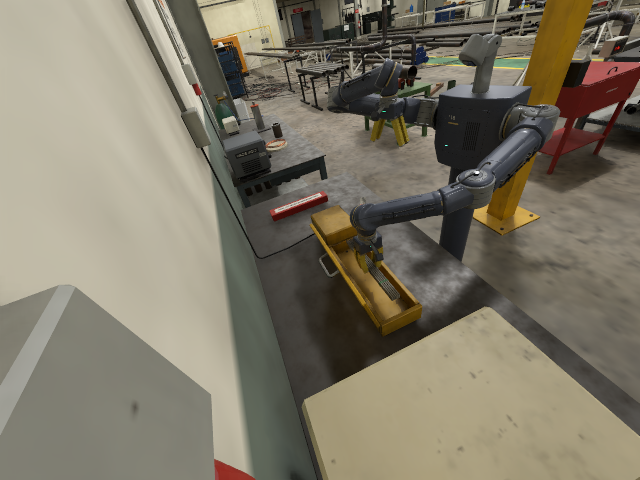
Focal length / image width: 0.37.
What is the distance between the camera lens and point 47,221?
6.04 inches

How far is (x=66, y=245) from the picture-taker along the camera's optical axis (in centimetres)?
16.0

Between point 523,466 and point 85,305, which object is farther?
point 523,466

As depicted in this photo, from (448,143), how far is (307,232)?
0.808 meters

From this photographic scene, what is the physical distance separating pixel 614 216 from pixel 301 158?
2.722 meters

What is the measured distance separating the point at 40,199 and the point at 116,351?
128 millimetres

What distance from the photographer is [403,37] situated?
6.709 metres

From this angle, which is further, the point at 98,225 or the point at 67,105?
the point at 67,105

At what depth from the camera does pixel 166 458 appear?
0.325 ft

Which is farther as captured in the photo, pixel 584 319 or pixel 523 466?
pixel 584 319

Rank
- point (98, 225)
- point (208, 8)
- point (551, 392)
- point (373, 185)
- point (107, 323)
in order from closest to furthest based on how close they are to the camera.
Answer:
1. point (107, 323)
2. point (98, 225)
3. point (551, 392)
4. point (373, 185)
5. point (208, 8)

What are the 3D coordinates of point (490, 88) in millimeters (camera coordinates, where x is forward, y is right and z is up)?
(1063, 708, 629)

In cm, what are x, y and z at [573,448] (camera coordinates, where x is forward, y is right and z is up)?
(33.0, 32.6, -26.8)

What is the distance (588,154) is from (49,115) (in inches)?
172.22

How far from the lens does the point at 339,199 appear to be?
5.219 ft

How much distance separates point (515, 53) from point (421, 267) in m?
9.643

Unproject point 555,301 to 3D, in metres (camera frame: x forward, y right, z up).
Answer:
(1.734, 1.594, -0.416)

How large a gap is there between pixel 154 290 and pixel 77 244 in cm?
8.5

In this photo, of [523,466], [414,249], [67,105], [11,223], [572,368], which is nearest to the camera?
[11,223]

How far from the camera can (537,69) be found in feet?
5.505

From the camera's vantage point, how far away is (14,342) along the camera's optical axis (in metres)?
0.071

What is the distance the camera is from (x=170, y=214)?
36.5 centimetres

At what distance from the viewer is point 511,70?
19.922 ft
